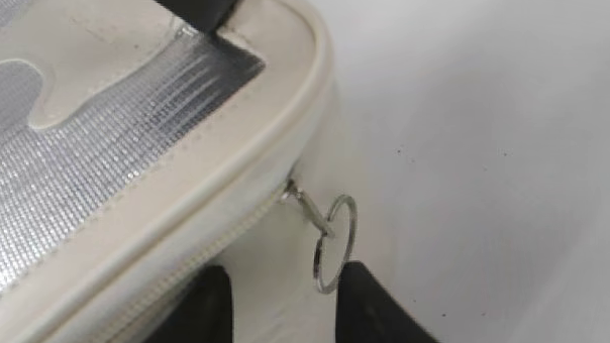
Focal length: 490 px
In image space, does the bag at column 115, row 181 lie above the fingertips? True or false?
true
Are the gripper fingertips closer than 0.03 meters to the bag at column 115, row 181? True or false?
false
